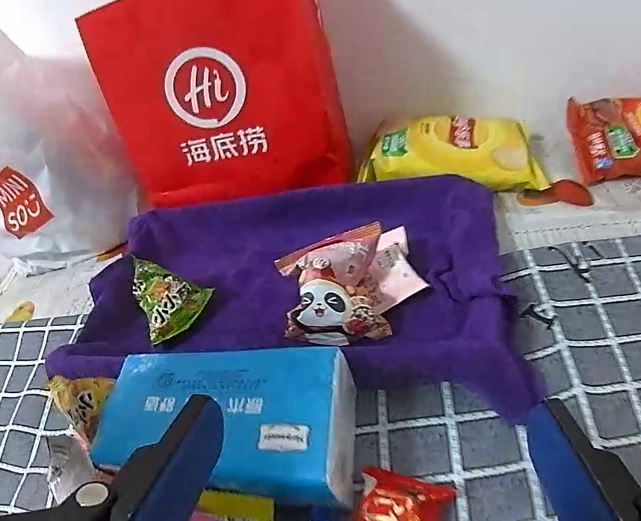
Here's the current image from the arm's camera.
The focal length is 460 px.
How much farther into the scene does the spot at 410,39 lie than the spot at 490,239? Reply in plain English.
127 millimeters behind.
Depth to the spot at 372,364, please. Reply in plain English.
That's 275 millimeters.
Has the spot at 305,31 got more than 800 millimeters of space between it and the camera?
Nope.
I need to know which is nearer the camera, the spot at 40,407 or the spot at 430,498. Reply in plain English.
The spot at 430,498, by the look of it.
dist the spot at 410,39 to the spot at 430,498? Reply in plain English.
Just about 452 millimeters.
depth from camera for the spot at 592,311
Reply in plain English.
Around 293 millimeters.
